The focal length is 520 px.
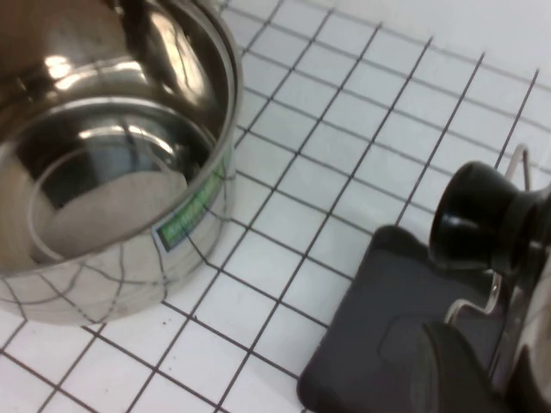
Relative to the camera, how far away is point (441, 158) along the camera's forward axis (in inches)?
17.46

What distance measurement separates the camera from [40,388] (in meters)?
0.352

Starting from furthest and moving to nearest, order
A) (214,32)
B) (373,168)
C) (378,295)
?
(373,168)
(378,295)
(214,32)

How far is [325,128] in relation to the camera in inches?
18.12

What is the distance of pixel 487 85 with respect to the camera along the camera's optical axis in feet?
1.575

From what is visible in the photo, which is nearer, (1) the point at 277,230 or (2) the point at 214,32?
(2) the point at 214,32

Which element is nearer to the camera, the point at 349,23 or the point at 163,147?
the point at 163,147

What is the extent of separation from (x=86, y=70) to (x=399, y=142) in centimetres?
26.4

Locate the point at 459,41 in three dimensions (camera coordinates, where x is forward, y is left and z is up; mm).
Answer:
(497, -175, 166)

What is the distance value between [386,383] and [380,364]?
13 millimetres

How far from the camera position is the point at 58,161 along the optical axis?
16.76 inches

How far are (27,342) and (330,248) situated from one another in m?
0.227

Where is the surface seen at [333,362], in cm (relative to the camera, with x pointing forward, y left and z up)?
(35.9, -4.1, -9.9)

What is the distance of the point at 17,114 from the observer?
423 mm

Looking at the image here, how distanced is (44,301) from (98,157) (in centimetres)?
16.7

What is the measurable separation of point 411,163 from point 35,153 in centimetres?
30.9

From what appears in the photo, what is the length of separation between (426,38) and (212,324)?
0.344 metres

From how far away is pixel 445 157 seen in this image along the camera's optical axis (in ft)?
1.456

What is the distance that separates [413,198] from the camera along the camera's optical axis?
16.72 inches

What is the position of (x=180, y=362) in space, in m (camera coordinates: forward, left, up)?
(0.360, 0.064, -0.100)

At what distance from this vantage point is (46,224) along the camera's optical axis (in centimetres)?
40.4

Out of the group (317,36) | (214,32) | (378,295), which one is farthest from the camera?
(317,36)

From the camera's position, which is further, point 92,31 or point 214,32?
point 92,31
